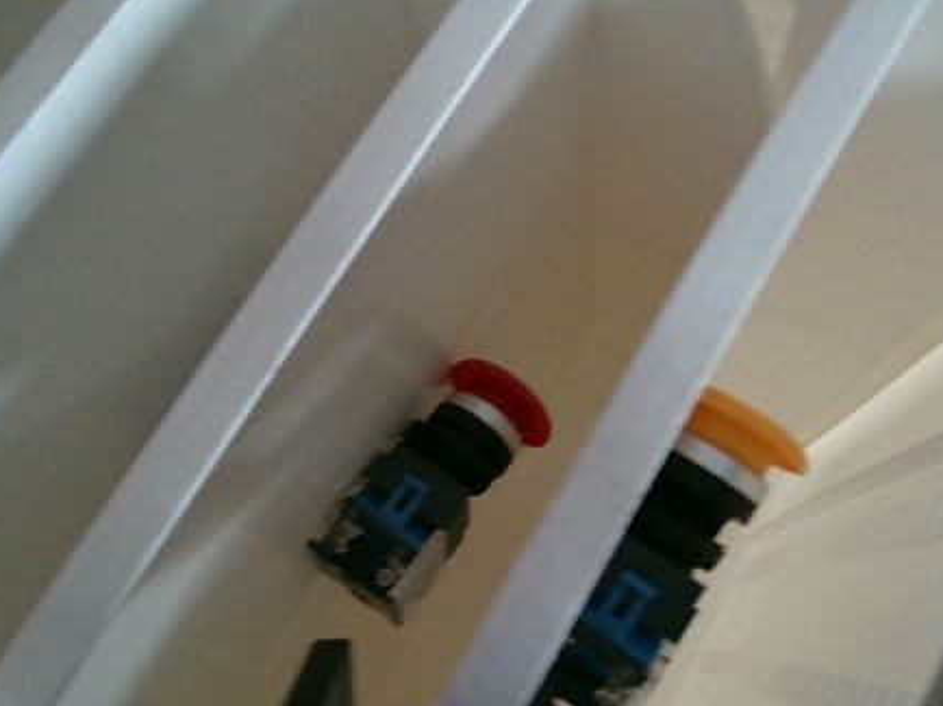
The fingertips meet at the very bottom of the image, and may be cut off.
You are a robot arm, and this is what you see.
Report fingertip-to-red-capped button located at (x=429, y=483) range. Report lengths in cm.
9.6 centimeters
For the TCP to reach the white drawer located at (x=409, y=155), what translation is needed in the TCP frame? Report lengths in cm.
0.3 centimeters to the left, then 10.2 centimeters up, then 0.1 centimeters forward
